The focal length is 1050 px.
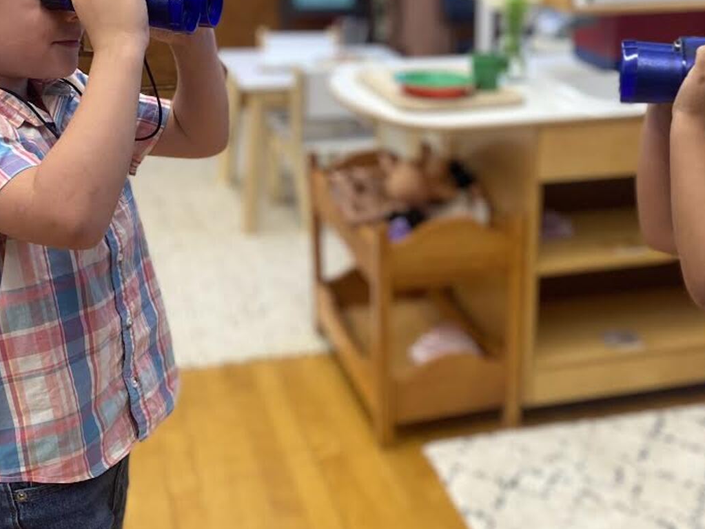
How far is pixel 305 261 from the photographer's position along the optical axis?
10.8 feet

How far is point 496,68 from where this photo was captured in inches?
88.2

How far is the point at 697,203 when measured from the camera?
81 centimetres

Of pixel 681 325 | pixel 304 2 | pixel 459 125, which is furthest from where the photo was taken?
pixel 304 2

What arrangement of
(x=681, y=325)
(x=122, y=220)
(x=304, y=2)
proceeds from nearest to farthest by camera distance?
1. (x=122, y=220)
2. (x=681, y=325)
3. (x=304, y=2)

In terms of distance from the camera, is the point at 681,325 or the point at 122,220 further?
the point at 681,325

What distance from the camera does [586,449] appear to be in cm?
218

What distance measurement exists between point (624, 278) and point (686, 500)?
0.78 metres

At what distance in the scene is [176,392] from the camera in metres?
1.17

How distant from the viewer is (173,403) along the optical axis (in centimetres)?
116

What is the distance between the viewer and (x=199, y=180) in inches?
165

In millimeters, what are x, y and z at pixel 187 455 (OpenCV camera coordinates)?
(-341, 400, 2240)

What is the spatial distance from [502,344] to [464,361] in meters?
0.15

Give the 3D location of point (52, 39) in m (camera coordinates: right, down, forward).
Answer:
(-0.26, -0.19, 0.93)

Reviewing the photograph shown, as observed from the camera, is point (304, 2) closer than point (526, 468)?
No

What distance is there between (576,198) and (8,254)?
179cm

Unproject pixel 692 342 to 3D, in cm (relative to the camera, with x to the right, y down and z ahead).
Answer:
(78, 18, 233)

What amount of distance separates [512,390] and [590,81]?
2.32 feet

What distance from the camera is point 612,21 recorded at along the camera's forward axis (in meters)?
2.25

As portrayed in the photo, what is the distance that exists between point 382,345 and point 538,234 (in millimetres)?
411

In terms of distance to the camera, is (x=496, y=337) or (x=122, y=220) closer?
(x=122, y=220)

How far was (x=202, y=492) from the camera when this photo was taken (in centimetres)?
211

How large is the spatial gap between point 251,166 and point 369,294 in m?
1.01
